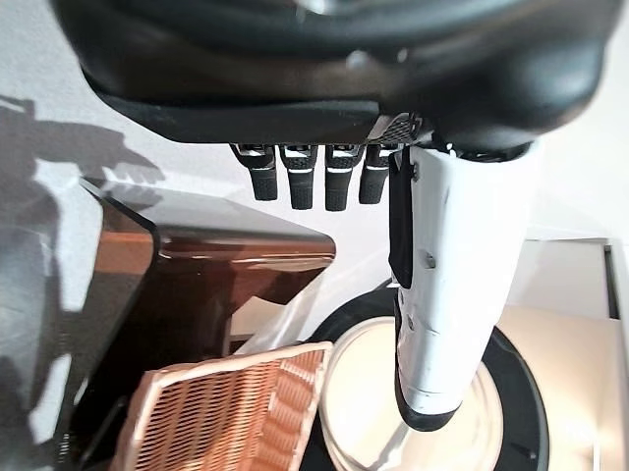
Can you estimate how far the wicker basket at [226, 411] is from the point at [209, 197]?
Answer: That's roughly 428 millimetres.
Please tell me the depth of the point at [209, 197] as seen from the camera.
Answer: 677 millimetres.
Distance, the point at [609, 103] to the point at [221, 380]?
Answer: 1702 millimetres
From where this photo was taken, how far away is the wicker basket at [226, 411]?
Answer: Close to 402 millimetres.
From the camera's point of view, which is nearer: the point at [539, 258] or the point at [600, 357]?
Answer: The point at [600, 357], it seems.
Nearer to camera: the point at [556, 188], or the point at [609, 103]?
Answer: Closer: the point at [609, 103]
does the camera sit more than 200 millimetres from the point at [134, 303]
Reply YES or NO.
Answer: YES
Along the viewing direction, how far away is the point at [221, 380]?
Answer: It's roughly 385 millimetres from the lens.
